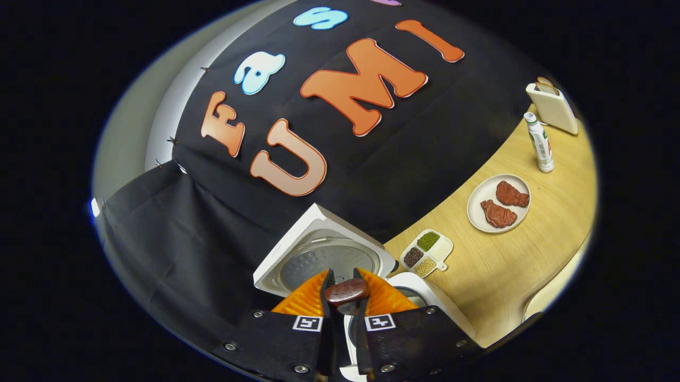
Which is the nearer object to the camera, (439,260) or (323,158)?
(439,260)

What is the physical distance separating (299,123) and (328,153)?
0.578 ft

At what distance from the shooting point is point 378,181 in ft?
2.265

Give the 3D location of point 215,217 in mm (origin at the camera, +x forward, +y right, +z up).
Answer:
(708, -675, -140)

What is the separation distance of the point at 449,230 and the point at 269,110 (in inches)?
32.87

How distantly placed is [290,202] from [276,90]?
1.931 ft

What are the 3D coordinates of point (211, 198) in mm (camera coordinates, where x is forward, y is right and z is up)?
(766, -765, -31)

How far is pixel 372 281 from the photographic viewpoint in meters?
0.115

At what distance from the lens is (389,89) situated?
18.93 inches

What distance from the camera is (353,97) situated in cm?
51.4

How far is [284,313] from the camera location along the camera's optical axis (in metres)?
0.071

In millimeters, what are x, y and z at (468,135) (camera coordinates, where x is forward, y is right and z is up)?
(521, 517, 274)

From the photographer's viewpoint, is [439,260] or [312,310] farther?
[439,260]

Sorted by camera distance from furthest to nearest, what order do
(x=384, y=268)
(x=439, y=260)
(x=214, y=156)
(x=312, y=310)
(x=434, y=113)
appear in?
(x=214, y=156) → (x=434, y=113) → (x=439, y=260) → (x=384, y=268) → (x=312, y=310)

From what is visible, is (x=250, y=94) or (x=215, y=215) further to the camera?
(x=215, y=215)

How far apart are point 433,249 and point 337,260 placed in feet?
1.101

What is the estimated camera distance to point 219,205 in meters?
0.782

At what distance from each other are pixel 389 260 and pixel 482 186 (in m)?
0.443

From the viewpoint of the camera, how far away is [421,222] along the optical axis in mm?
629

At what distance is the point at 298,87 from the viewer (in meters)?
0.505

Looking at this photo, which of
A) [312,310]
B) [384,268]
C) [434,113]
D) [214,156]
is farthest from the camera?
[214,156]

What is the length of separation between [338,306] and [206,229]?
0.854m

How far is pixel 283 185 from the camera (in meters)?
0.757
